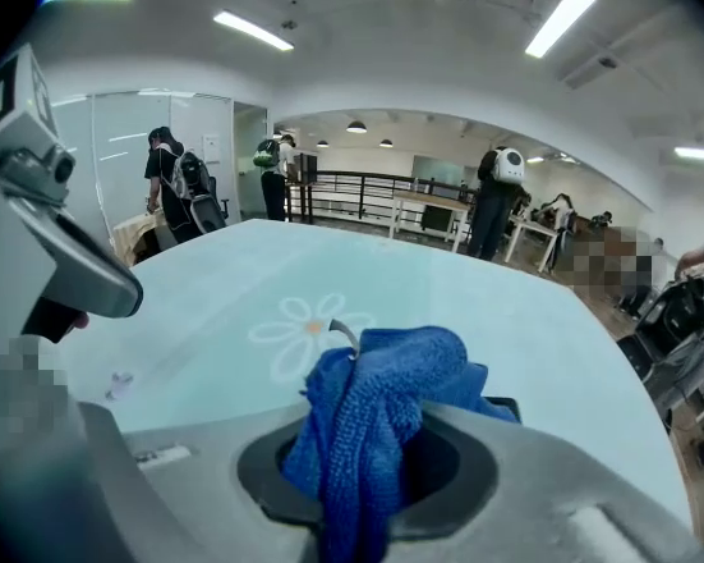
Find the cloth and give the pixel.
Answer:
(378, 390)

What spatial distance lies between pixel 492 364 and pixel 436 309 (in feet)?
0.402

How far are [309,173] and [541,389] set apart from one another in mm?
3599

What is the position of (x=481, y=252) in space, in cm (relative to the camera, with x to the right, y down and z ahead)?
(172.9, -42.0, 228.1)

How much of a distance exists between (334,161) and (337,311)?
6188 millimetres

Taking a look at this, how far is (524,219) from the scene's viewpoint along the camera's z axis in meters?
2.427

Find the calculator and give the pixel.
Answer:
(511, 403)

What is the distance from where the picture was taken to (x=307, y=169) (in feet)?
9.645

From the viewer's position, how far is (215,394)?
15.8cm

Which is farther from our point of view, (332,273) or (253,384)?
(332,273)

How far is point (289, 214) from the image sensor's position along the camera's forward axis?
3.780 m

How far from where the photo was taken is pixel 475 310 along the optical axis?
29.2cm

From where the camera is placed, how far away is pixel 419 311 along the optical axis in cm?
28.8

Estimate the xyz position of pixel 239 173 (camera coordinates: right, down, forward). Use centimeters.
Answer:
(-239.9, -230.0, 362.4)

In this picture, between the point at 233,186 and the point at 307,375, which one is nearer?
the point at 307,375

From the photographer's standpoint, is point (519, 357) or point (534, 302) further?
point (534, 302)

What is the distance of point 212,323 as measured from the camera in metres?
0.248

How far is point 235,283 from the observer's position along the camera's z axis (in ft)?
1.118

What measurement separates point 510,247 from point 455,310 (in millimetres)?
3395
